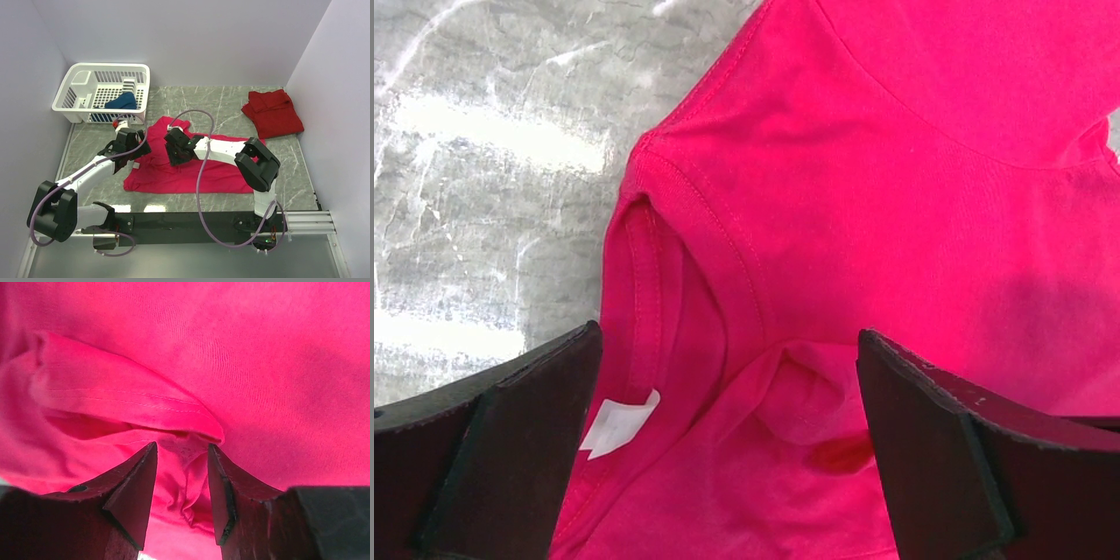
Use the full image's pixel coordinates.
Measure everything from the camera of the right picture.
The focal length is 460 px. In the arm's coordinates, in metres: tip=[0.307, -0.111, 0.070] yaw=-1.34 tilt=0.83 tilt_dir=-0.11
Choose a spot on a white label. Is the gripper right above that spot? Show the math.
White label: at (617, 423)
Spot straight below the gripper: (690, 311)
Gap right in the picture ≈ -0.032 m
Gap up in the picture ≈ -0.041 m
Picture right, in the arm's axes = (cos(yaw), sin(yaw)) = (cos(-1.34), sin(-1.34)) = (0.229, -0.973)
Picture up, in the arm's axes = (-sin(yaw), cos(yaw)) = (0.973, 0.229)
Move = gap right × picture right + gap up × picture up = -0.032 × (0.229, -0.973) + (-0.041) × (0.973, 0.229) = (-0.047, 0.022) m
Goal = tip + move = (0.307, -0.111) + (-0.047, 0.022) = (0.260, -0.089) m
Distance to move = √((-0.047)² + 0.022²) = 0.052 m
Lined up (within 0.02 m)? 0.052 ≥ 0.02, so no
